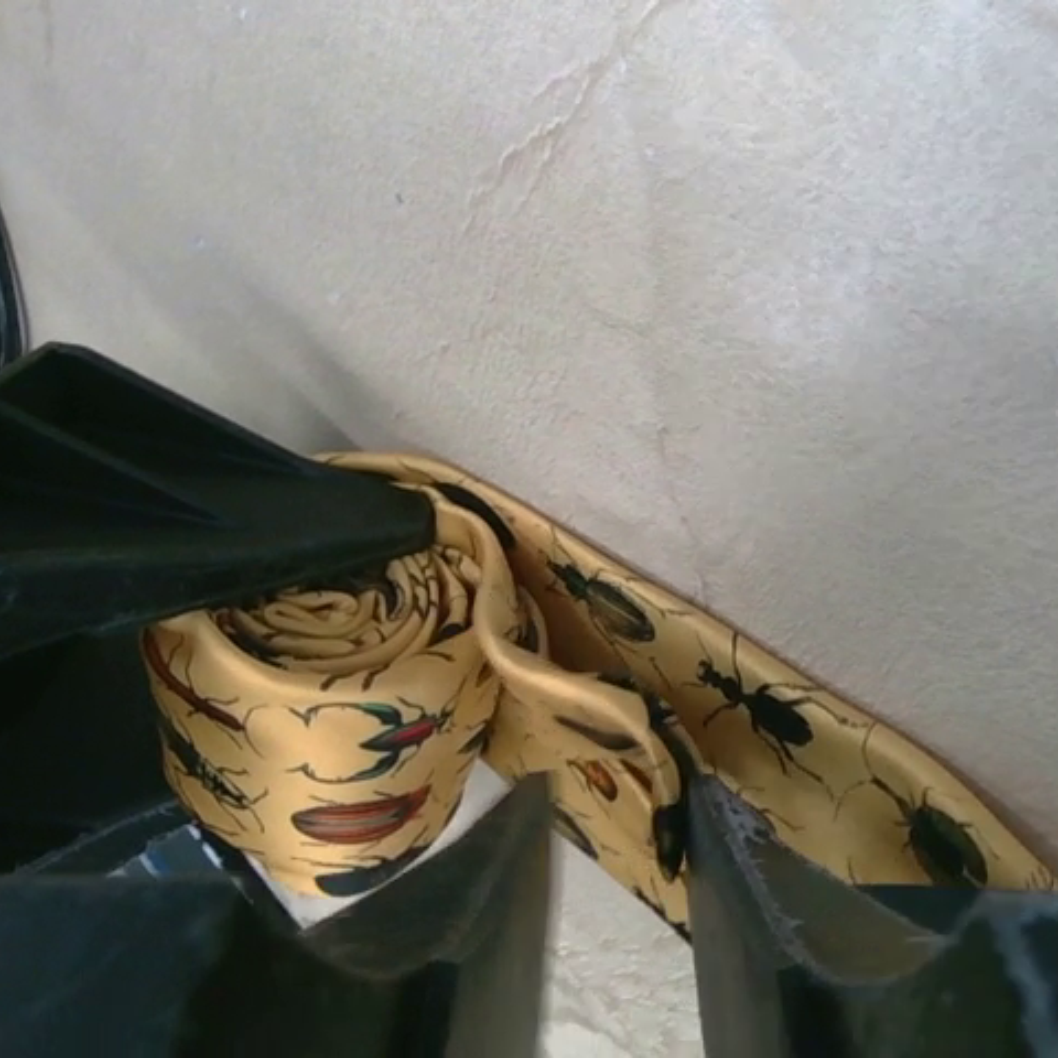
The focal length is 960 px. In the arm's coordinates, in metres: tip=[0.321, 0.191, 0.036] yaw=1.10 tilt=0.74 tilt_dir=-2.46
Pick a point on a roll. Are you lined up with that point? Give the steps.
Roll: at (320, 739)
Going straight down, the gripper lands at: (711, 702)
Error right in the picture ≈ -0.049 m
Error up in the picture ≈ -0.006 m
Picture right, in the arm's axes = (cos(yaw), sin(yaw)) = (cos(1.10), sin(1.10)) = (0.454, 0.891)
Picture up, in the arm's axes = (-sin(yaw), cos(yaw)) = (-0.891, 0.454)
Move = error right × picture right + error up × picture up = -0.049 × (0.454, 0.891) + (-0.006) × (-0.891, 0.454) = (-0.017, -0.046) m
Target = tip + move = (0.321, 0.191) + (-0.017, -0.046) = (0.304, 0.145) m
Distance to move = √((-0.017)² + (-0.046)²) = 0.049 m
Lined up (within 0.02 m)? 0.049 ≥ 0.02, so no
